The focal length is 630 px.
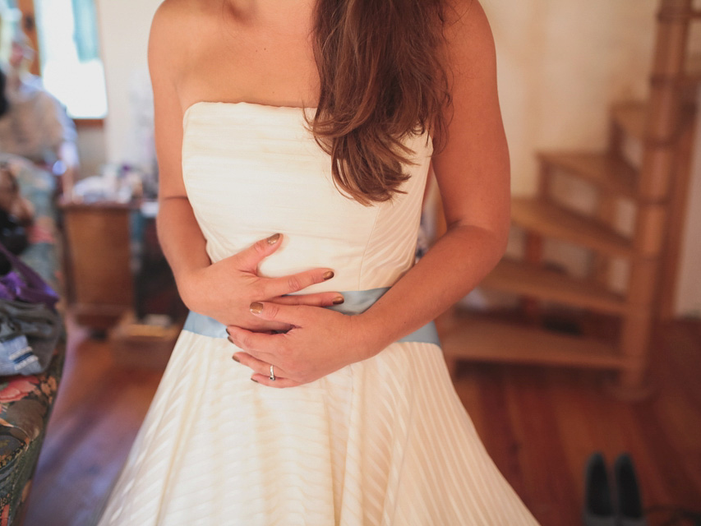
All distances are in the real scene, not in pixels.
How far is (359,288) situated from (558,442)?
162 centimetres

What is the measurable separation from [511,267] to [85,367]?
192 centimetres

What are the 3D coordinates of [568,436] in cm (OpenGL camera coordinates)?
(79, -63, -230)

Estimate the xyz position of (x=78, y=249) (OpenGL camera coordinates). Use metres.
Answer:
(-1.27, 0.06, -2.91)

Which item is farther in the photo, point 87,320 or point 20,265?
point 87,320

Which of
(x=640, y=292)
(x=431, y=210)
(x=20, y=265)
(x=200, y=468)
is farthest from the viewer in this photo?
(x=431, y=210)

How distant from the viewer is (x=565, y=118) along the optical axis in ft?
9.93

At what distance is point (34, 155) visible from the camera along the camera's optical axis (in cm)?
304

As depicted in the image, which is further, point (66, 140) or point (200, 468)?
point (66, 140)

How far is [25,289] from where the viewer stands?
1.22m

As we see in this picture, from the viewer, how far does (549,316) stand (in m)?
3.23

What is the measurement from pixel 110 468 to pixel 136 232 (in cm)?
104

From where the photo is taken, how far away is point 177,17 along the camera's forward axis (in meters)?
1.00

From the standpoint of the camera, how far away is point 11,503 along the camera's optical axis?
3.17 ft

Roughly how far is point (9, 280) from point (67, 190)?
1909 millimetres

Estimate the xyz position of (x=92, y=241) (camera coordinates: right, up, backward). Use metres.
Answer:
(-1.20, 0.10, -2.90)

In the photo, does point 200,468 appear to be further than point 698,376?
No

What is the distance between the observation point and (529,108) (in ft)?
9.88

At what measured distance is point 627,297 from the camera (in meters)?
2.50

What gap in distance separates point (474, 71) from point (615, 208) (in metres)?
2.45

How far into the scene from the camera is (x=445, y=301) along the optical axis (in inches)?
36.4

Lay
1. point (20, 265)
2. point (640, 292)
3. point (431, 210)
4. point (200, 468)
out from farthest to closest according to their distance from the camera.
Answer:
point (431, 210)
point (640, 292)
point (20, 265)
point (200, 468)

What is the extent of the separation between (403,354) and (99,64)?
10.9 ft
